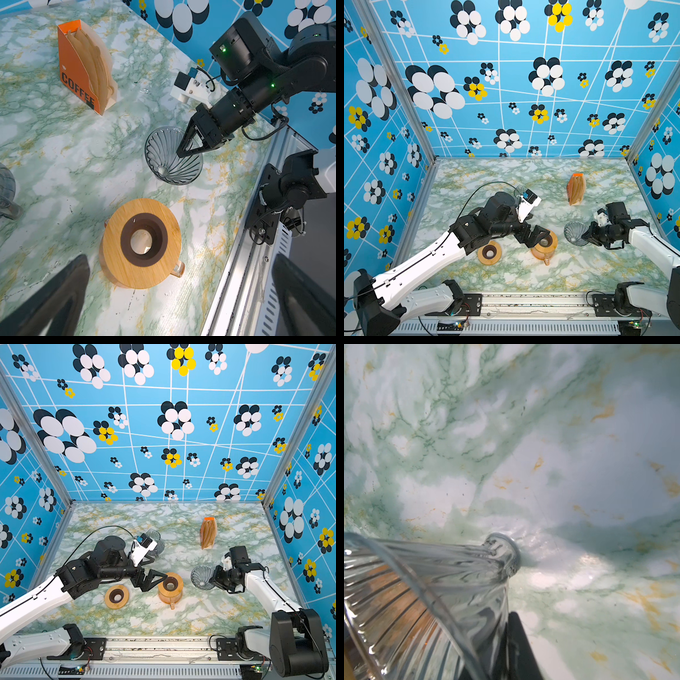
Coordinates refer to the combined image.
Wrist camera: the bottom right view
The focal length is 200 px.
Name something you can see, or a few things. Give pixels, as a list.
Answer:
- clear ribbed glass dripper (420, 583)

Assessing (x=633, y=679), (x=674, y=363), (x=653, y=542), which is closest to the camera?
(x=674, y=363)

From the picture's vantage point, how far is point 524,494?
4.94 inches

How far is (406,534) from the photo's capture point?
210mm

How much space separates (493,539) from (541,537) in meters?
0.04

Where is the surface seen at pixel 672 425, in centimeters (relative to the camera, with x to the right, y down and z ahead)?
(6.5, -3.3, 8.4)

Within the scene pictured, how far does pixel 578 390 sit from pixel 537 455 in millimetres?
34

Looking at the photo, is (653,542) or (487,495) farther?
(487,495)

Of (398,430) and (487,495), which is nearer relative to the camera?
(487,495)

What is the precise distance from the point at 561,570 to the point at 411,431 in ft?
0.50

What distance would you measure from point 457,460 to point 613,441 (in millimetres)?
100

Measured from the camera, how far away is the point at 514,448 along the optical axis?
11.9 cm

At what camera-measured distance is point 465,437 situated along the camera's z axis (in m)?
0.13

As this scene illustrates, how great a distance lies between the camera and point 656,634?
0.11 m

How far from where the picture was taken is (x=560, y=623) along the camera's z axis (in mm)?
142

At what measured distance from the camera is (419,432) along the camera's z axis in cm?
15.5

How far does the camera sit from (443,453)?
5.85 inches

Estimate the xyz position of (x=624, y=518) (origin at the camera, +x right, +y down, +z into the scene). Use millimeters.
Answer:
(55, 3, 103)
